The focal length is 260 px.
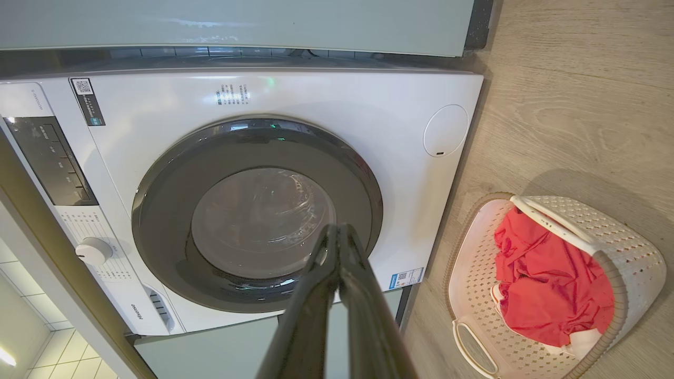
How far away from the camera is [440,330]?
793mm

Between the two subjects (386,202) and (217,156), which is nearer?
(217,156)

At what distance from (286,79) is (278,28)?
7.7 cm

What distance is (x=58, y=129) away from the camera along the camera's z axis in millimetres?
388

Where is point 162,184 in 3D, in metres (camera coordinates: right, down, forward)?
(-0.295, -0.005, 0.442)

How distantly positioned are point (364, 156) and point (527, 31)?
0.369 metres

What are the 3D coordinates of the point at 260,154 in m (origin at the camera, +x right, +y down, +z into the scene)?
(-0.130, -0.058, 0.456)

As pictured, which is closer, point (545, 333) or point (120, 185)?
point (545, 333)

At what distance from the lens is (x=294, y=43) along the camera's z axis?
42.0 centimetres

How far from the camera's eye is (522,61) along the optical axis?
18.43 inches

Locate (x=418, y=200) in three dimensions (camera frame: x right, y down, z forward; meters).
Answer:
(0.204, 0.032, 0.630)

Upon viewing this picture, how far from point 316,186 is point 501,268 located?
37.5 centimetres

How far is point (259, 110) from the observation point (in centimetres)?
44.0

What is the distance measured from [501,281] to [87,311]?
2.799 feet

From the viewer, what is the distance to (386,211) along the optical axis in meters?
0.615

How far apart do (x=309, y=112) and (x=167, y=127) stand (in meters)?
0.235

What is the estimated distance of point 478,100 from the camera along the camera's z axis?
22.57 inches

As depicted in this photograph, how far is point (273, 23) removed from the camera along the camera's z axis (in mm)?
401

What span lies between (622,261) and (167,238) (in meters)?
0.676

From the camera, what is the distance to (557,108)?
1.364 feet

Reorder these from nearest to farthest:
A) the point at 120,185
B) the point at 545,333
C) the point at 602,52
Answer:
the point at 602,52, the point at 545,333, the point at 120,185

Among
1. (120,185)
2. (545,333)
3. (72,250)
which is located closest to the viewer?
(545,333)
